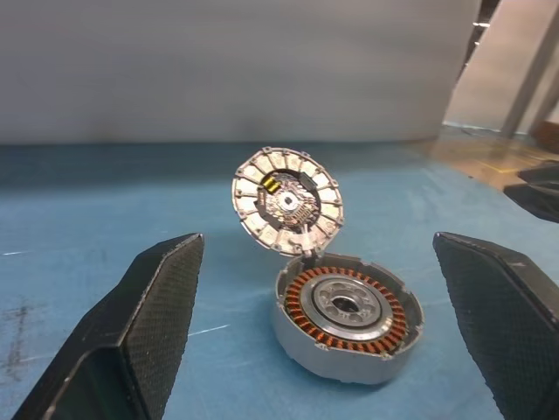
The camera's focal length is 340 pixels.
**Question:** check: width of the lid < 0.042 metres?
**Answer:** No

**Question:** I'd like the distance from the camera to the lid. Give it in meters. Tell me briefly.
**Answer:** I'd say 0.273 metres.

